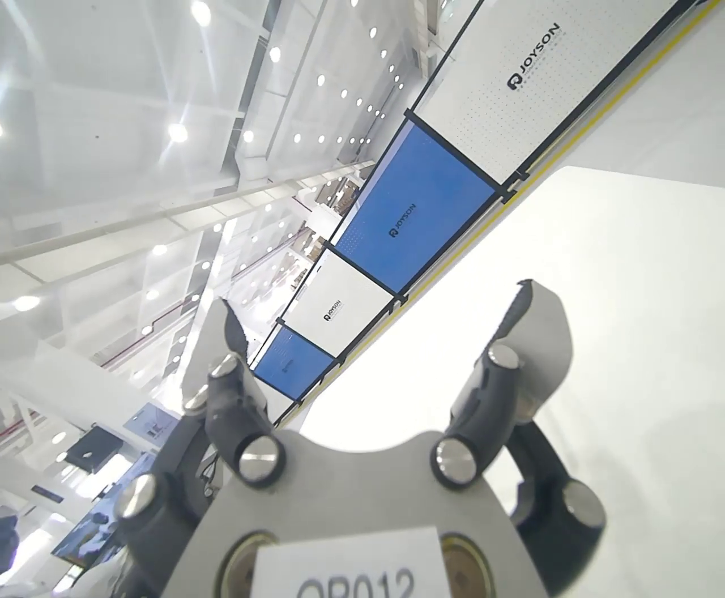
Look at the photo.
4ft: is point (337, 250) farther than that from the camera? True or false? true
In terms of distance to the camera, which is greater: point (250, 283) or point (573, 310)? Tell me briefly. It's point (250, 283).
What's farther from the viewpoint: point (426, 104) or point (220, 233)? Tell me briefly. Point (220, 233) is deeper.
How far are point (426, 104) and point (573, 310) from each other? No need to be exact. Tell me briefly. Looks like 5ft.
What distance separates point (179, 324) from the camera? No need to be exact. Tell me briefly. The camera is 16ft from point (179, 324).
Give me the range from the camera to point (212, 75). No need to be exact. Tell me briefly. 10ft or so.
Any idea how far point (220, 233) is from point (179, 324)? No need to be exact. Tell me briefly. Best guess: 7ft.
